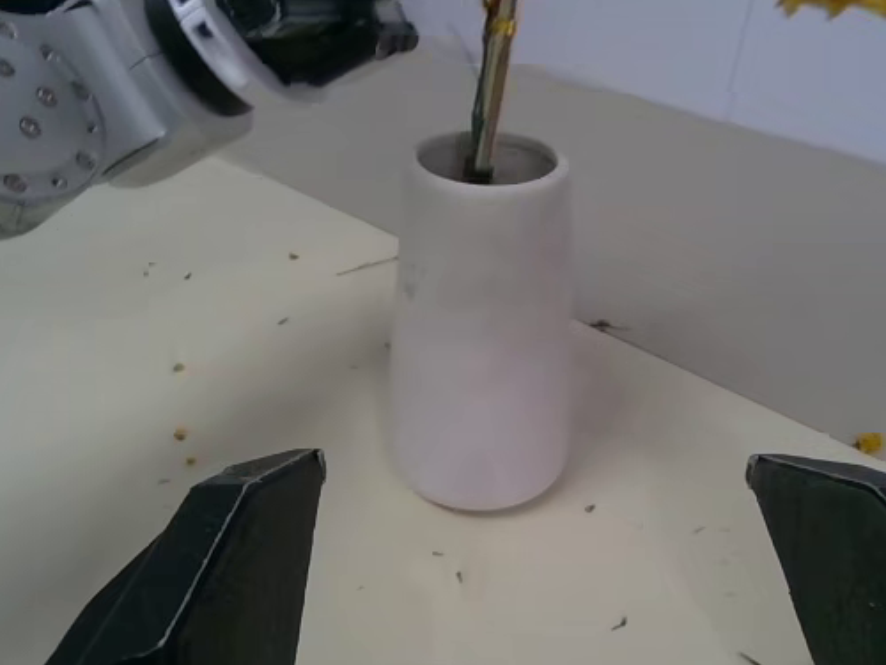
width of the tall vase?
~0.065 m.
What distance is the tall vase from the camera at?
~0.244 m.
